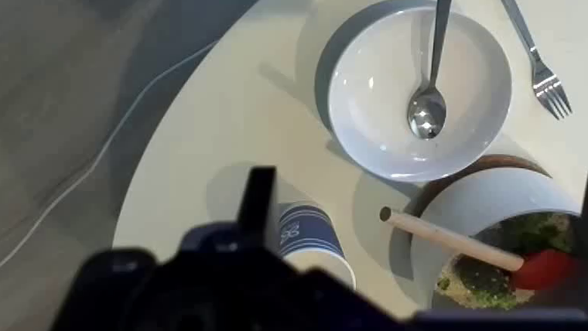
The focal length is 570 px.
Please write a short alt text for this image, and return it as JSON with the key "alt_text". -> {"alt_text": "View from above of a pale table with bowls, cutlery and a cup, with a dark gripper in the foreground"}
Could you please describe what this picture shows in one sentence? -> A dark gripper reaches over a pale, round-edged table that holds a white bowl with a metal spoon in it, a fork, a blue and white cup, and another bowl containing green food and a utensil with a wooden handle and a red head.
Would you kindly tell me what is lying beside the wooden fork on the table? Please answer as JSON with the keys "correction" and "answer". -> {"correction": "The fork is shiny metal, not wooden.", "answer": "A white bowl with a metal spoon in it is beside the fork."}
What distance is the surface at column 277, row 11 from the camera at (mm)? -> 539 mm.
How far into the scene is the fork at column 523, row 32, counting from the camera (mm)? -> 557 mm.
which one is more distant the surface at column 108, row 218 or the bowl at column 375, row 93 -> The surface at column 108, row 218.
